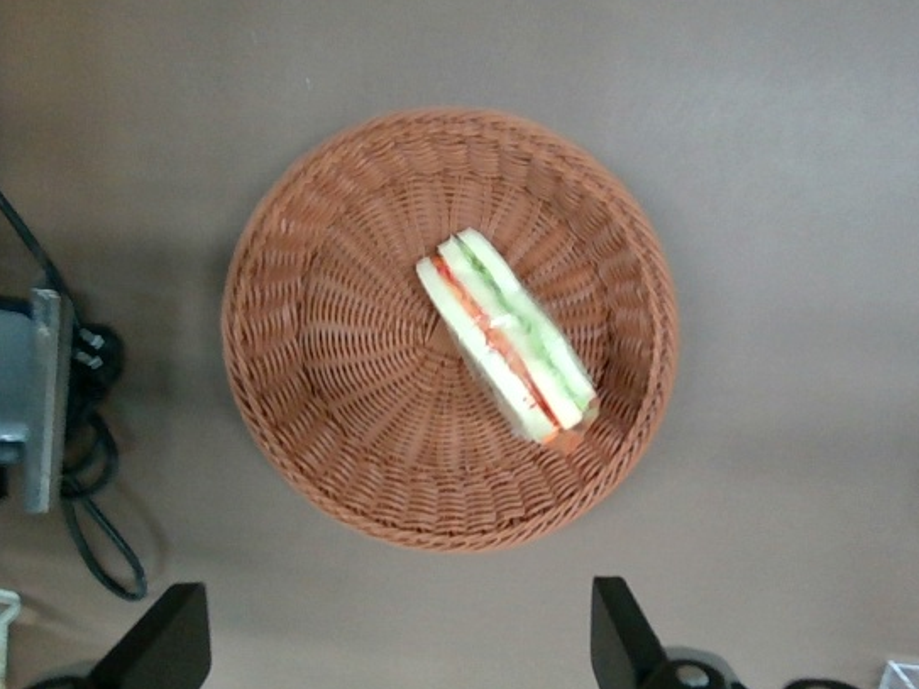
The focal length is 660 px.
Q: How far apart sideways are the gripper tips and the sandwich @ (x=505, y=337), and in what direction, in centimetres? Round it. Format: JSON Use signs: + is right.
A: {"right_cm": 2}
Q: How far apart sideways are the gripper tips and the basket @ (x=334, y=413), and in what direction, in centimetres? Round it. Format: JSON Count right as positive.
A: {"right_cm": -10}
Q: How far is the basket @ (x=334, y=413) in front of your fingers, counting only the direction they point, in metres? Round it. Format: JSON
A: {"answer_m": 0.32}
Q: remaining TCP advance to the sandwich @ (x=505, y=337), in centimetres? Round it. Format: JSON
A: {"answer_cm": 22}
